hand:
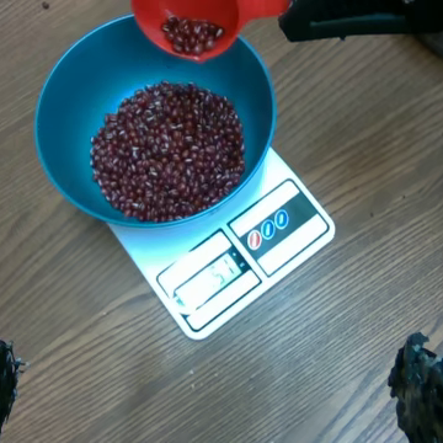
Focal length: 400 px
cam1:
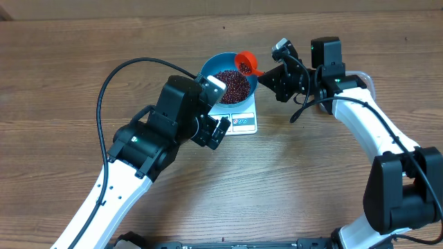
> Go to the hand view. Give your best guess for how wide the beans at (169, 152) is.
12.6 cm
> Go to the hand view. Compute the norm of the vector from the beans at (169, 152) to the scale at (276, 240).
11.3 cm
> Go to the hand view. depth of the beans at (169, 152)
31.5 cm
